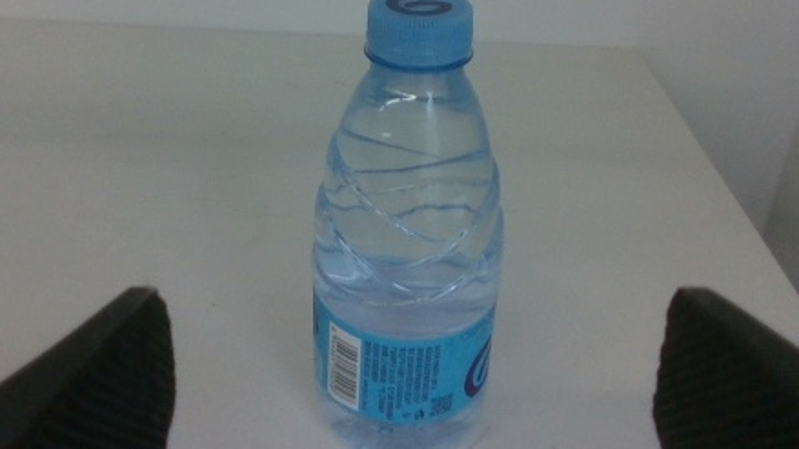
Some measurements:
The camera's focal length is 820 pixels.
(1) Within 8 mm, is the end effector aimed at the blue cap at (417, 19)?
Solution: No
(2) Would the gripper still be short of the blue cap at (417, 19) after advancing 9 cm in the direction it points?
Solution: Yes
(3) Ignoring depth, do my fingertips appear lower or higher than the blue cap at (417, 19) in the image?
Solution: Lower
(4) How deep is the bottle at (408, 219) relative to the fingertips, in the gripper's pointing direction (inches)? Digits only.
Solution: 4.6
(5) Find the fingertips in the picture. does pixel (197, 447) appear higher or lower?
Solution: Lower
